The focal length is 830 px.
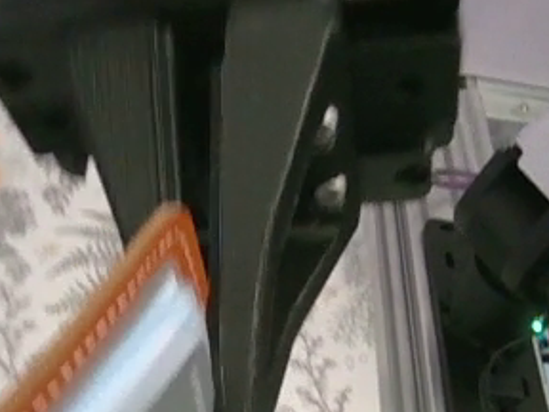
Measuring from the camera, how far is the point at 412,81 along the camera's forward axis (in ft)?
0.604

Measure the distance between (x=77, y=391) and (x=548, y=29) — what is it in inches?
30.69

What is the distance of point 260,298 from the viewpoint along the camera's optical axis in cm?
14.2

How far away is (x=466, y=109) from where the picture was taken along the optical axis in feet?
2.613

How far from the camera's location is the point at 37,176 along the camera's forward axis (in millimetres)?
633

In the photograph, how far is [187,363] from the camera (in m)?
0.125

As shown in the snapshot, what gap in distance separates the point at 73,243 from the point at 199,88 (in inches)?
17.84

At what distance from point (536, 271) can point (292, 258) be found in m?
0.359

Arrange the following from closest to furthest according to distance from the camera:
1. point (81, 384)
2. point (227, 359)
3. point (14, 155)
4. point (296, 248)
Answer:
point (81, 384)
point (227, 359)
point (296, 248)
point (14, 155)

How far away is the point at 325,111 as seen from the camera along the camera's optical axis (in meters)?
0.158

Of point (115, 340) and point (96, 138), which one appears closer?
point (115, 340)

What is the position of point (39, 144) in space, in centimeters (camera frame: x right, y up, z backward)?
(-5.6, 1.4, -19.8)

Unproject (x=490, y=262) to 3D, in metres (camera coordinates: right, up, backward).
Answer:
(0.135, -0.036, -0.522)

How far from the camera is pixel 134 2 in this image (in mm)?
159

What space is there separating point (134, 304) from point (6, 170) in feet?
1.798

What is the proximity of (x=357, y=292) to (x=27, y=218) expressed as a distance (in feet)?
0.814

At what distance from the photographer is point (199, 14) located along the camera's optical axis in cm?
15.8

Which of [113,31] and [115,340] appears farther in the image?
[113,31]

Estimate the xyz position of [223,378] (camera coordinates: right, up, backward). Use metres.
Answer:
(-0.009, -0.029, -0.137)

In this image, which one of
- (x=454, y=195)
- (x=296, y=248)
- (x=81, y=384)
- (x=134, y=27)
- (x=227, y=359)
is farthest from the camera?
(x=454, y=195)

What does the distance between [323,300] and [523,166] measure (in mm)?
177

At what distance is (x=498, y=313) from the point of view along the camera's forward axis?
1.813 feet

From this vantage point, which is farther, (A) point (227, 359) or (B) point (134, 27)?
(B) point (134, 27)
